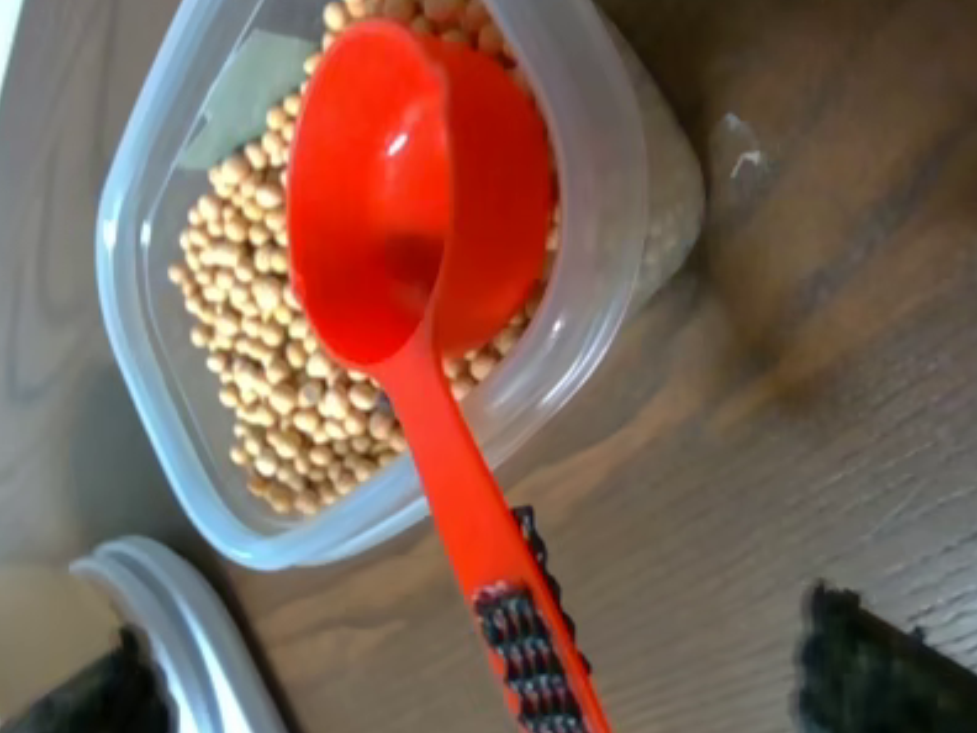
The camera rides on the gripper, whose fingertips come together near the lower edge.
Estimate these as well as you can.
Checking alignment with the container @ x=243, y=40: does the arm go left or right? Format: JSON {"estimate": "left"}
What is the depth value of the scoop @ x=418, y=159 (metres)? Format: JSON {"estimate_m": 0.169}
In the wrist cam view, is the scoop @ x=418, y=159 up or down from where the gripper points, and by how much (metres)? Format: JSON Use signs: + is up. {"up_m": 0.048}
